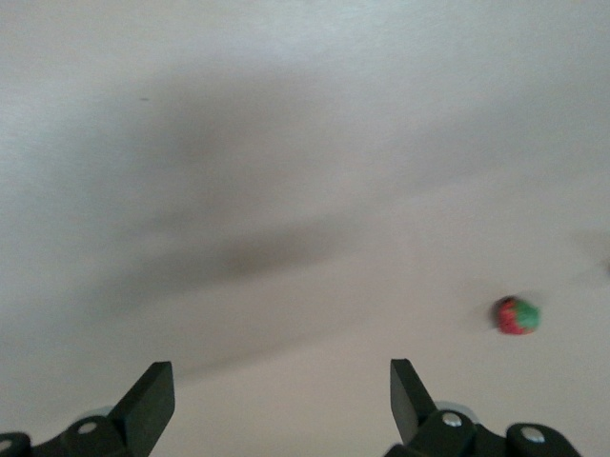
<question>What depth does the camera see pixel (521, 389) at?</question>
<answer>The range from the camera to pixel (521, 389) is 15.0 inches.</answer>
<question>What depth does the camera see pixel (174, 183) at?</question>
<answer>The range from the camera to pixel (174, 183) is 10.6 inches.</answer>
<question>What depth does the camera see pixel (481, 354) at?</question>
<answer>The range from the camera to pixel (481, 354) is 14.0 inches.</answer>
